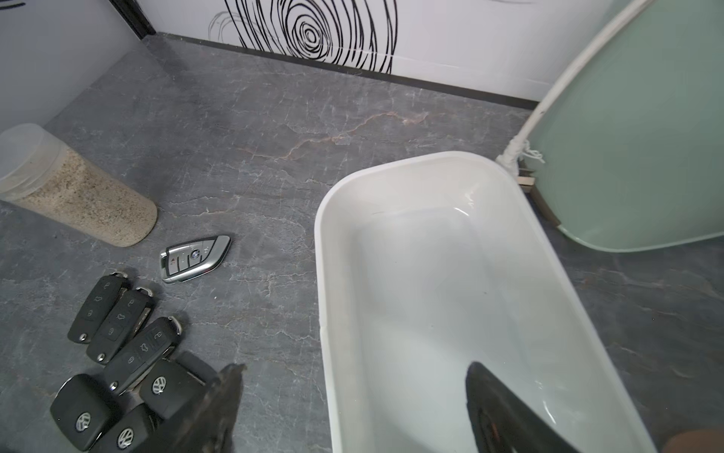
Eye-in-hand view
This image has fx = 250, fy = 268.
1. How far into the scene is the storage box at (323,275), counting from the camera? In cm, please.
19cm
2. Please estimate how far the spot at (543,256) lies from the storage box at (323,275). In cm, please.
16cm
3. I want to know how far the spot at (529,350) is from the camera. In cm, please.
21cm
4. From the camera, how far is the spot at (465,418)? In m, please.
0.19m
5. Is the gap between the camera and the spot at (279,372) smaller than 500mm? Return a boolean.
true
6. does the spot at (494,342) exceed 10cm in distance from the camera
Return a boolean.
true
